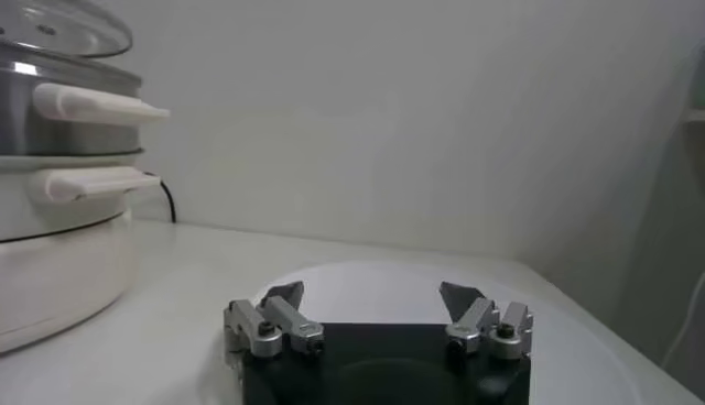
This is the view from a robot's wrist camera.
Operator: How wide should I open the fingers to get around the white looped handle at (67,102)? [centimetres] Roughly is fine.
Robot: Looks like 2 centimeters.
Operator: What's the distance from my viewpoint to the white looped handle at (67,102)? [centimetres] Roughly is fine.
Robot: About 24 centimeters from the camera.
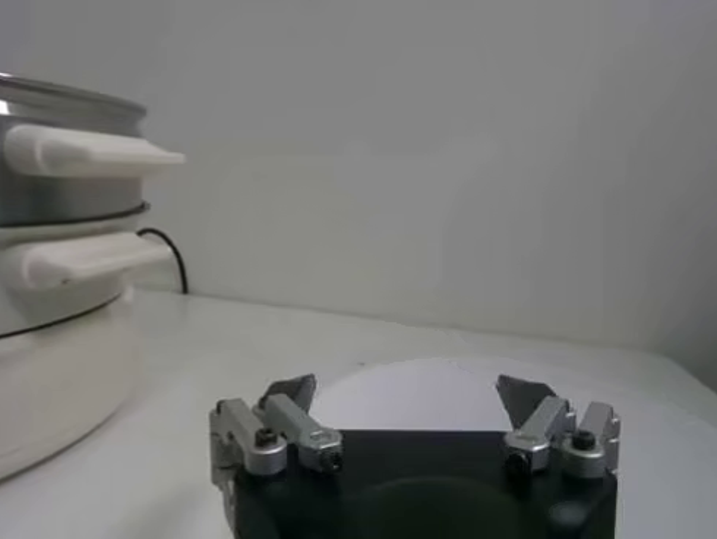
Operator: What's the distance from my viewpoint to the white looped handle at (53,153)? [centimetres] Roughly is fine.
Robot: About 23 centimeters from the camera.
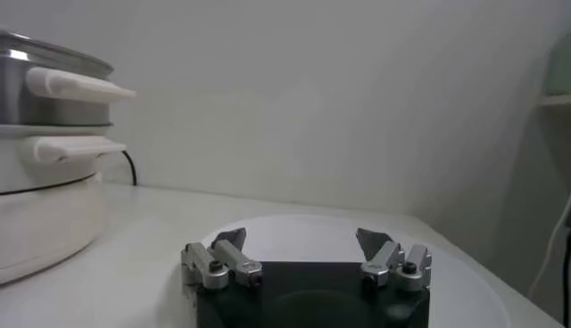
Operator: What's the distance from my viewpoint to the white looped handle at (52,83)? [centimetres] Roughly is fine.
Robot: About 25 centimeters from the camera.
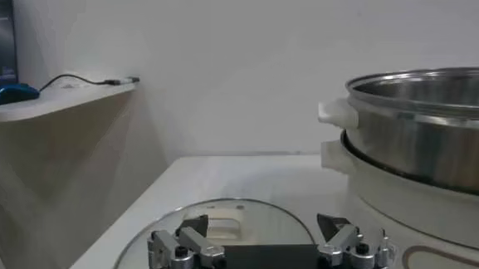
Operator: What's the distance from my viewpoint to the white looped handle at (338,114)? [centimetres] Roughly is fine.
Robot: About 32 centimeters from the camera.
